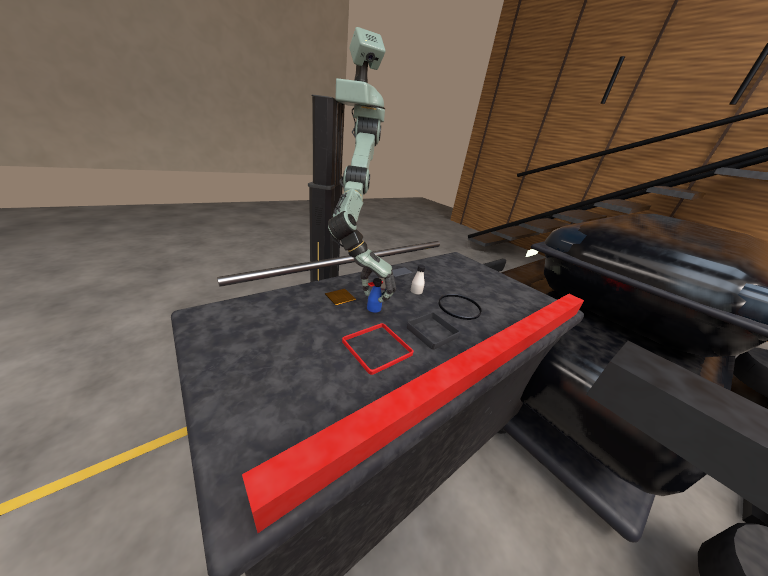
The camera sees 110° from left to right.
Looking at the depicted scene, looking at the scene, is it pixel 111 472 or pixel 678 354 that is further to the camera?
pixel 678 354

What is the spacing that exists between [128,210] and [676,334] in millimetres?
5803

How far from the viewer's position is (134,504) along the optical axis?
107.5cm

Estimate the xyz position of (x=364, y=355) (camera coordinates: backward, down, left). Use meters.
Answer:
(-0.785, 0.196, 0.057)

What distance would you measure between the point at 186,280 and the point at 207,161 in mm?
6115

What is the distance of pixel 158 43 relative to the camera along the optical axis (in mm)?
5604

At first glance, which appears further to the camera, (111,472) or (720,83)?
(720,83)

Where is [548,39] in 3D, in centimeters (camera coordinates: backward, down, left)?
(-377.8, -347.3, -229.9)

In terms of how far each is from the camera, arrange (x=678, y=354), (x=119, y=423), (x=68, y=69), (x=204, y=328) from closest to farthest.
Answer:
(x=204, y=328)
(x=678, y=354)
(x=119, y=423)
(x=68, y=69)

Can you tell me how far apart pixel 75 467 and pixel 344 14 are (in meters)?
10.181

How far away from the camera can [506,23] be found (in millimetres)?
4147

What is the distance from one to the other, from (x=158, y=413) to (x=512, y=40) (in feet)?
19.930

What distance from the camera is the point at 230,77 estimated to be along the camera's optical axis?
21.321 feet

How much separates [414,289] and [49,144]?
27.819 ft

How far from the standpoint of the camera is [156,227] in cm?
349.8

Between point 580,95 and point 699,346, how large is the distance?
4.019 meters

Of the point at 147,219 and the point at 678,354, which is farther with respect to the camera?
the point at 147,219

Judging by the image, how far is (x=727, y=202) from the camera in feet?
9.398

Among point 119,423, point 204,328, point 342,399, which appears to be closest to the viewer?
point 342,399

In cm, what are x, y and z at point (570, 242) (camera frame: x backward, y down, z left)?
(-140.0, -23.6, -96.6)

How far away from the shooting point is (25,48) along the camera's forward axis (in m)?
4.743

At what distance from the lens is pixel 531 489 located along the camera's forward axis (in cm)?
130.4

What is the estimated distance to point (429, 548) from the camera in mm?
1068
